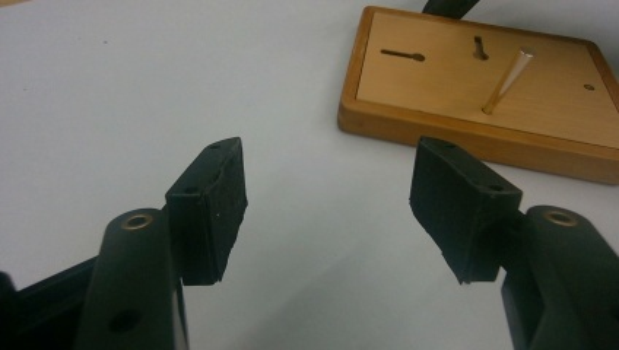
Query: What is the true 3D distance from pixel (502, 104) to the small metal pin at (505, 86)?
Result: 1.8 centimetres
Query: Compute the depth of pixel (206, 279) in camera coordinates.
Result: 8.0 centimetres
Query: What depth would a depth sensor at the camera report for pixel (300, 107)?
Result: 21.6 centimetres
